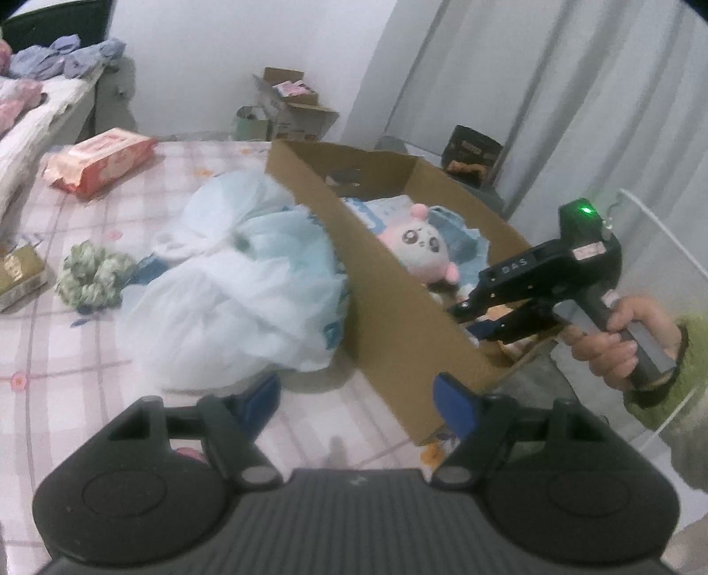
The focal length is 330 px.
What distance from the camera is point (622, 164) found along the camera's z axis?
0.834 meters

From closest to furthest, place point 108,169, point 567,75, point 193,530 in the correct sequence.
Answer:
1. point 193,530
2. point 108,169
3. point 567,75

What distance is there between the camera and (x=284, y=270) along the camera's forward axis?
22.0 cm

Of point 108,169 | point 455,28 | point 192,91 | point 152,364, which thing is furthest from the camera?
point 192,91

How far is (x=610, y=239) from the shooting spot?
0.214 meters

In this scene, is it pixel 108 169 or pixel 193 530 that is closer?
pixel 193 530

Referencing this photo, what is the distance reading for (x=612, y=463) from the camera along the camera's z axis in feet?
0.165

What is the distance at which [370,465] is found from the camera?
0.251 metres

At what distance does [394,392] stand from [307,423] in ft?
0.268

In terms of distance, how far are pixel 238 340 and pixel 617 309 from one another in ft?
0.971

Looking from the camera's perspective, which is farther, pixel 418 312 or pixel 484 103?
pixel 484 103

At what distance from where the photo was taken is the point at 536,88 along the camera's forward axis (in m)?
1.057

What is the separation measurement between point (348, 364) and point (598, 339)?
0.761 ft

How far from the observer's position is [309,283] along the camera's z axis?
0.229 meters

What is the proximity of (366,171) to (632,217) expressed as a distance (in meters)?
1.063

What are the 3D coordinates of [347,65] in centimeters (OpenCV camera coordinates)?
(-5.5, -127.1, 142.5)

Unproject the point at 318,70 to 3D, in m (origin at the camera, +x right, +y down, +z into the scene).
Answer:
(-0.230, -1.372, 1.577)

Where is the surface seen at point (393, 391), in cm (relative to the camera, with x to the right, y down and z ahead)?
(3.2, 8.0, 28.7)

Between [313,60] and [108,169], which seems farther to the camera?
[313,60]

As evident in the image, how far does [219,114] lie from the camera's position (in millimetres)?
1611

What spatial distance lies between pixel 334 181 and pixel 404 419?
36.8 centimetres

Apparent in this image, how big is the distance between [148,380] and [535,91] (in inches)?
63.71

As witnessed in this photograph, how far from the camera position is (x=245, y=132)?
61.58 inches
